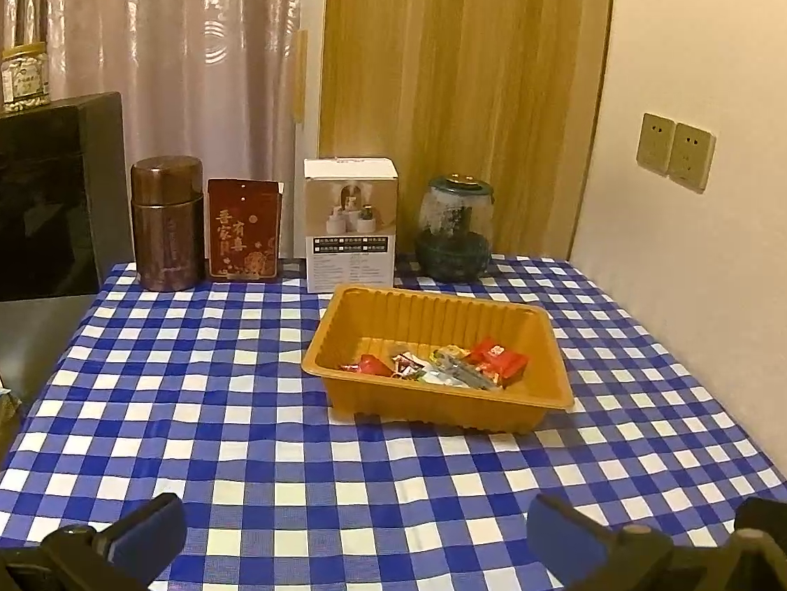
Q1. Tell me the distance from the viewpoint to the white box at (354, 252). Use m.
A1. 0.762 m

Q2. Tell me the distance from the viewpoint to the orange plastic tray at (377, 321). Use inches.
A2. 26.7 in

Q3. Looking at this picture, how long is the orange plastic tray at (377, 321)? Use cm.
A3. 27.4 cm

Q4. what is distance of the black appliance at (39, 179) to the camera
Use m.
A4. 0.786 m

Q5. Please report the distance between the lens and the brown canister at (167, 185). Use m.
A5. 0.685 m

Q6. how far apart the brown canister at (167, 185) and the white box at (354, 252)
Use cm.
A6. 29.4 cm

